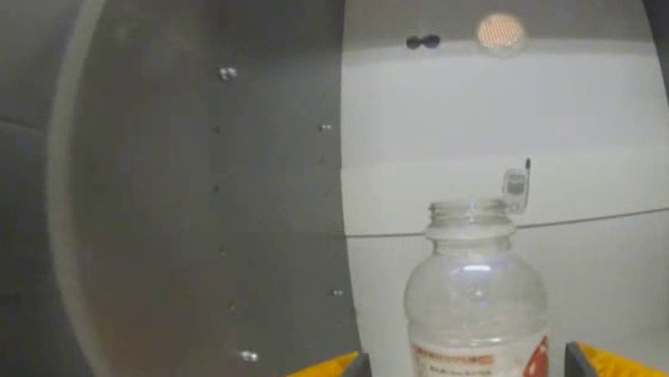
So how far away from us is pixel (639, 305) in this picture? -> 16.2 cm
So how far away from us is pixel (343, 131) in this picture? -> 21.6 cm
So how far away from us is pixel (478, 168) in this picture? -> 19.4 cm
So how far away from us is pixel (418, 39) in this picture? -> 20.6 cm
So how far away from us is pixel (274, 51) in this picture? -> 13.4 cm
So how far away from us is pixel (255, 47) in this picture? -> 12.1 cm
